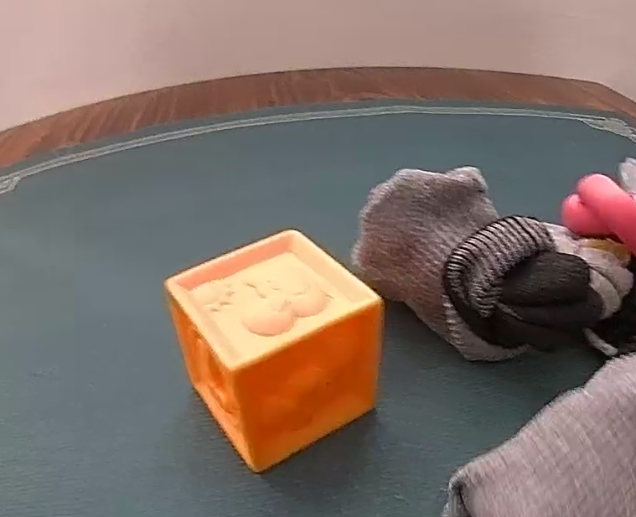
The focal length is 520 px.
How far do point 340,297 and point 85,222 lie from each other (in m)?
0.247

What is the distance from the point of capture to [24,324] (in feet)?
0.803

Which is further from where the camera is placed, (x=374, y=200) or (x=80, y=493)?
(x=374, y=200)

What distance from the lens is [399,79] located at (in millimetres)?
634

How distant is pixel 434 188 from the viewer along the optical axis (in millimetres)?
194

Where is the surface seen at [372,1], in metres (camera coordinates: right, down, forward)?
(0.061, -0.362, 0.653)

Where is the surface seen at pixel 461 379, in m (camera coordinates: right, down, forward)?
(0.057, 0.048, 0.197)

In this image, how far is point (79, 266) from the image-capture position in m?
0.287

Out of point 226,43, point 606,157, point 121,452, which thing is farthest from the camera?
point 226,43

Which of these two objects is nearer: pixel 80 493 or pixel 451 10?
pixel 80 493

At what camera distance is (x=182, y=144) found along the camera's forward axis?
17.43 inches

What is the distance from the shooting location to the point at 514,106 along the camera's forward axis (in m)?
0.537

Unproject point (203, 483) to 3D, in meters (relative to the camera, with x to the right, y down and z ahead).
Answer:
(-0.041, 0.074, 0.162)

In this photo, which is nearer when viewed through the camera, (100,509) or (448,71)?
(100,509)

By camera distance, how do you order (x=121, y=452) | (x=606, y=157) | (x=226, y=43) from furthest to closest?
1. (x=226, y=43)
2. (x=606, y=157)
3. (x=121, y=452)

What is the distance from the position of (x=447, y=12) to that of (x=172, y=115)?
408mm

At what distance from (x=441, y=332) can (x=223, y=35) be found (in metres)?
0.582

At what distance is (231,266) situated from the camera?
0.581 ft

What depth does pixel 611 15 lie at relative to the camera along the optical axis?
68.4cm

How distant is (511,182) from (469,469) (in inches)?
11.22

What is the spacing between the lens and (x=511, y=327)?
7.13 inches

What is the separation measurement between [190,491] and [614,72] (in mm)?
888
